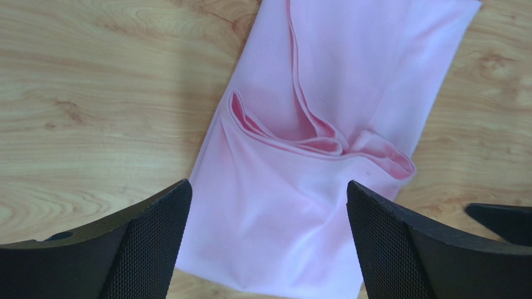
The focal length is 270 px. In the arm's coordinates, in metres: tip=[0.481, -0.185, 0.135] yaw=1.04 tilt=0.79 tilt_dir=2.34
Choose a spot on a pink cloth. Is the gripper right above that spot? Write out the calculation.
Pink cloth: pixel (299, 187)
Spot straight below the gripper: (237, 157)
Error right in the picture ≈ 0.063 m
Error up in the picture ≈ -0.033 m
Picture right, in the arm's axes = (cos(yaw), sin(yaw)) = (cos(1.04), sin(1.04)) = (0.506, 0.862)
Picture up, in the arm's axes = (-sin(yaw), cos(yaw)) = (-0.862, 0.506)
Move = error right × picture right + error up × picture up = 0.063 × (0.506, 0.862) + (-0.033) × (-0.862, 0.506) = (0.060, 0.038) m
Goal = tip + move = (0.481, -0.185) + (0.060, 0.038) = (0.541, -0.147) m
Length of the move = √(0.060² + 0.038²) = 0.071 m
Lined up (within 0.02 m)? 0.071 ≥ 0.02, so no
